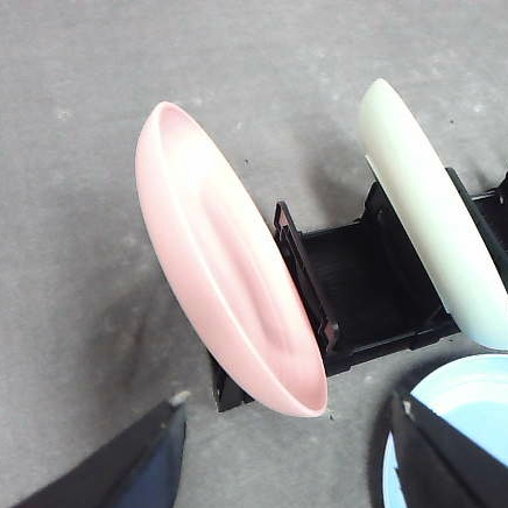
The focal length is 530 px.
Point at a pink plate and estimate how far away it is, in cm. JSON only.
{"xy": [196, 259], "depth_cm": 22.1}
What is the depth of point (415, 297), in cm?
40.6
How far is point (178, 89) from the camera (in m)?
0.512
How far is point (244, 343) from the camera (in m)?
0.228
